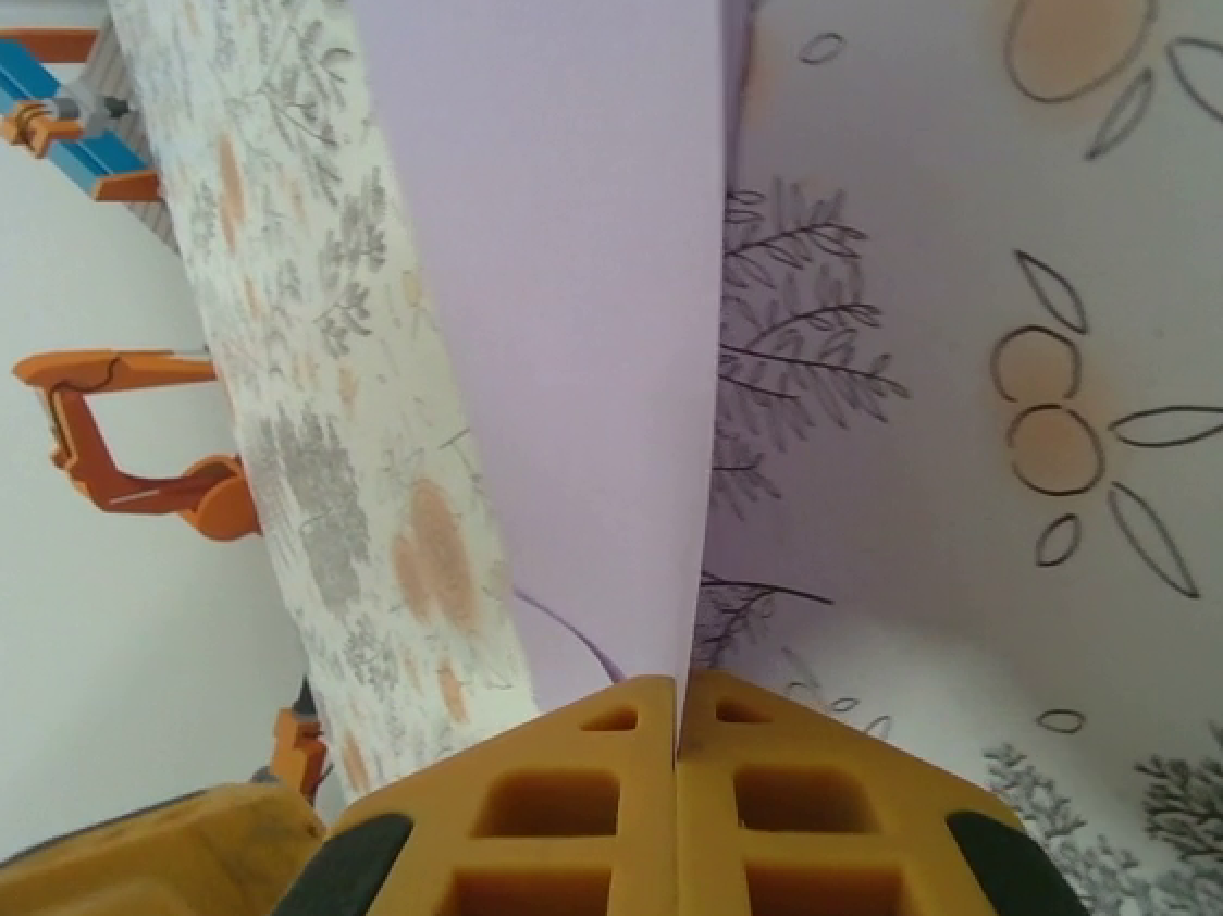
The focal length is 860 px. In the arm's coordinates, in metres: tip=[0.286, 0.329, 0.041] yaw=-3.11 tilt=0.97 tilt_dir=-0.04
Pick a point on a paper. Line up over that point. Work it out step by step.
Paper: pixel (547, 29)
Where the gripper would land: (860, 627)
Error right in the picture ≈ -0.066 m
Error up in the picture ≈ 0.071 m
Picture right, in the arm's axes = (cos(yaw), sin(yaw)) = (cos(-3.11), sin(-3.11)) = (-1.000, -0.032)
Picture up, in the arm's axes = (-sin(yaw), cos(yaw)) = (0.032, -1.000)
Move = error right × picture right + error up × picture up = -0.066 × (-1.000, -0.032) + 0.071 × (0.032, -1.000) = (0.068, -0.069) m
New position = tip + move = (0.286, 0.329) + (0.068, -0.069) = (0.354, 0.260) m
Distance to move = √(0.068² + (-0.069)²) = 0.097 m
Lined up to begin with (within 0.02 m)? 0.097 ≥ 0.02, so no
